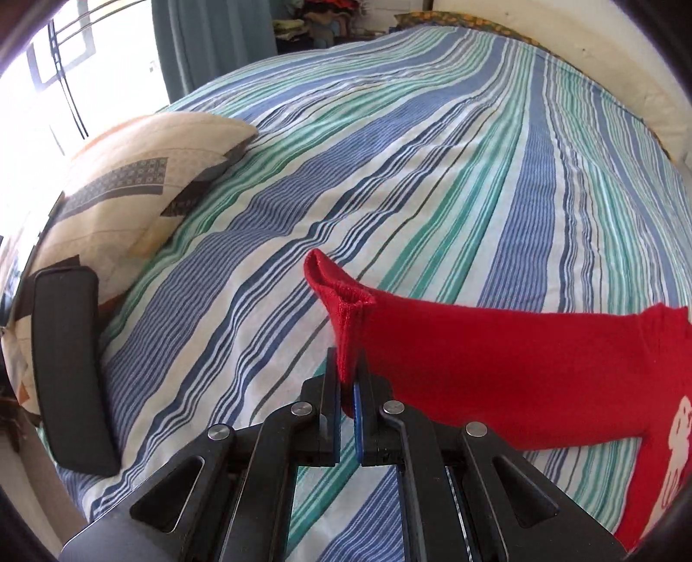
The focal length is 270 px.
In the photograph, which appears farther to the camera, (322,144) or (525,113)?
(525,113)

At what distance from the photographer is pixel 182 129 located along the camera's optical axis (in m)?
0.187

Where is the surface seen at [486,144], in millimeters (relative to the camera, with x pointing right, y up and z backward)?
(180, 178, -269)

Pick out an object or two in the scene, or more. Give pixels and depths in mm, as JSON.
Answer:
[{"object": "patterned pillow", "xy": [129, 182], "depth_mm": 156}]

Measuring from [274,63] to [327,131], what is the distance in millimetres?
482

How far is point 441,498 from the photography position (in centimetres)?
3.9

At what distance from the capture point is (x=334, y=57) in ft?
1.743

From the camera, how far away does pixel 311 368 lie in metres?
0.138

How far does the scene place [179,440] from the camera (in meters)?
0.113

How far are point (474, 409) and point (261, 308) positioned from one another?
0.434 feet

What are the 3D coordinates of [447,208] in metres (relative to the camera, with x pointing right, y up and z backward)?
(0.086, 0.064, -0.203)

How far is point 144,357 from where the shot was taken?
0.139 meters

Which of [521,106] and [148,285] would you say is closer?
[148,285]

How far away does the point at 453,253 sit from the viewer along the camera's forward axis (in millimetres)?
178

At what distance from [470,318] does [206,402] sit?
15.7 cm

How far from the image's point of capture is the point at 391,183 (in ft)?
0.718

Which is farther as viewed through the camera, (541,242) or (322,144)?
(322,144)

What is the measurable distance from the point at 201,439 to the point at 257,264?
133 mm
